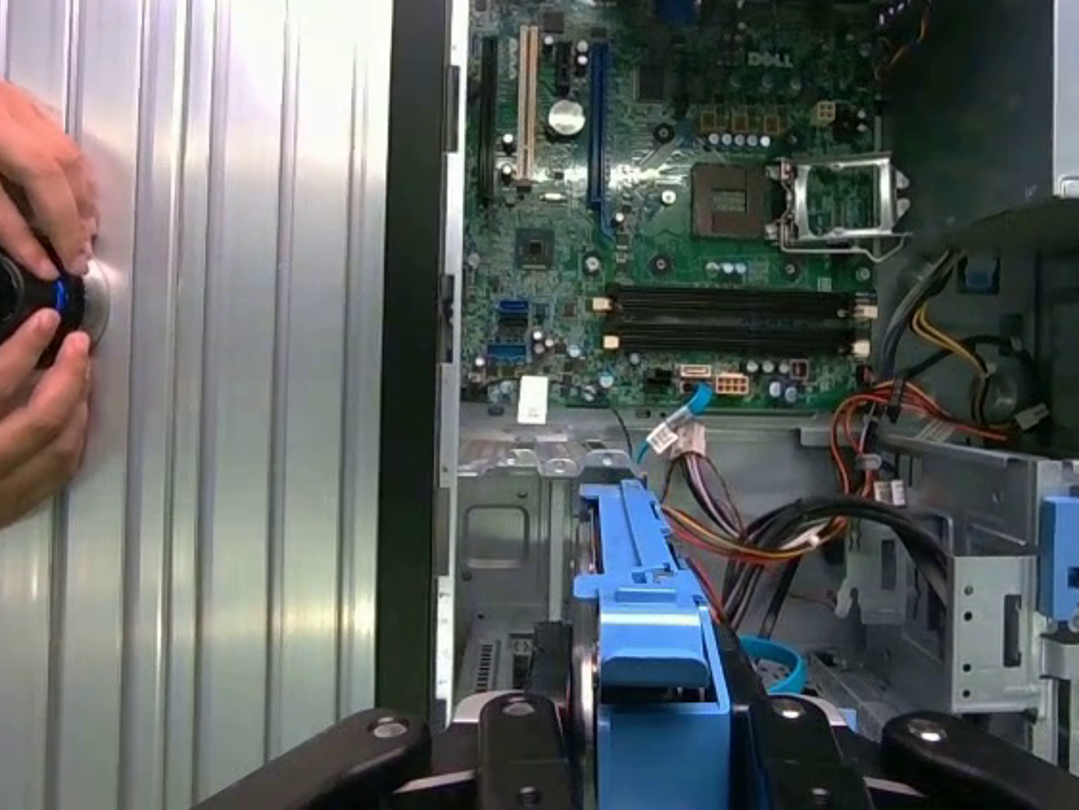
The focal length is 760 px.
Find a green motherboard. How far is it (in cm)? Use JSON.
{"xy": [634, 142], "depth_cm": 43.2}
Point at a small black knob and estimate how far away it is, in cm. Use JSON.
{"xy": [6, 292], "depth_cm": 37.5}
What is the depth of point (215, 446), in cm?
43.0
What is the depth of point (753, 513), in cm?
44.5
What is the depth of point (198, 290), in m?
0.43
